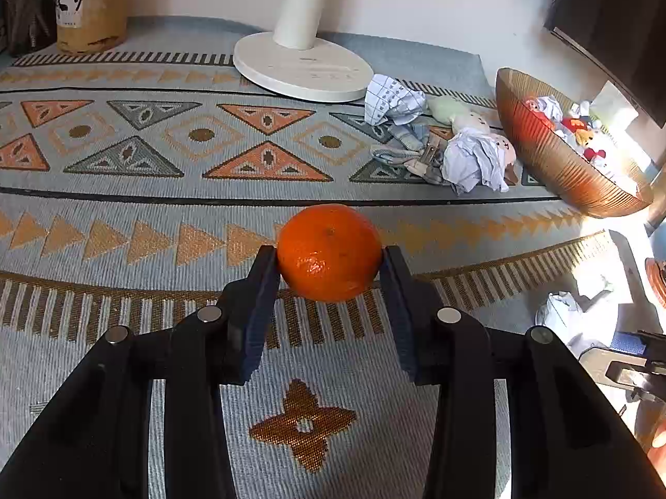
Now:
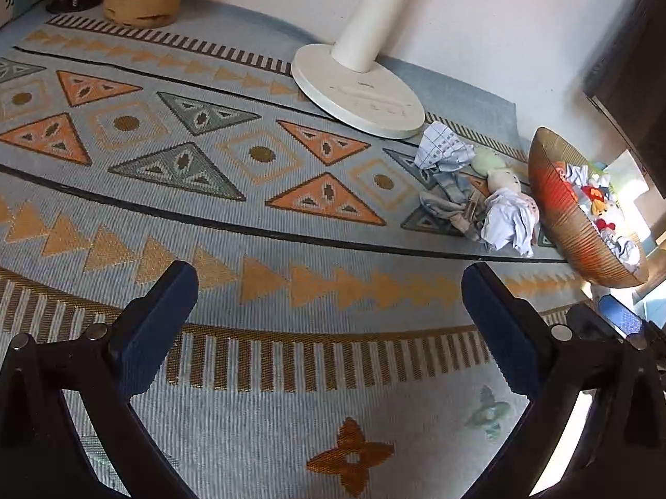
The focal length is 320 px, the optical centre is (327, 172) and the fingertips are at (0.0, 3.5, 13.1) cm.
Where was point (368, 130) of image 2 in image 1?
[313, 98]
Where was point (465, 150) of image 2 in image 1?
[412, 96]
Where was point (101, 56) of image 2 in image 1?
[58, 82]
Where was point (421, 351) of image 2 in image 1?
[380, 303]
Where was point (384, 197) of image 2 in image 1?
[330, 155]
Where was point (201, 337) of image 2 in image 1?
[138, 301]
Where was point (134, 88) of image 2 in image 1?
[86, 102]
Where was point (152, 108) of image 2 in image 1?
[102, 115]
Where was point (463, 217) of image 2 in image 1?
[420, 161]
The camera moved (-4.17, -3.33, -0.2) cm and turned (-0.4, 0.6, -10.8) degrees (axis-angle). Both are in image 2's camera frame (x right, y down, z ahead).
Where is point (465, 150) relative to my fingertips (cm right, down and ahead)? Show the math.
Match in image 1: (412, 96)
Lens distortion: too large to triangulate
Depth: about 26.9 cm
Right of the camera: about 12.5 cm
Down from the camera: about -1.9 cm
From the fingertips = (right, down, depth) - fingertips = (12.5, -1.9, 26.9) - (0.0, 3.5, 13.1) = (12.5, -5.4, 13.8) cm
Is that point where the fingertips would close? no
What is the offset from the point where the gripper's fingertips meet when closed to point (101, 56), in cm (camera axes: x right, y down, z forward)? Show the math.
Match in image 1: (58, 82)
Lens distortion: too large to triangulate
Depth: about 21.9 cm
Right of the camera: about -20.1 cm
Down from the camera: about -10.3 cm
From the fingertips = (right, down, depth) - fingertips = (-20.1, -10.3, 21.9) - (0.0, 3.5, 13.1) = (-20.1, -13.8, 8.8) cm
Is that point where the fingertips would close? no
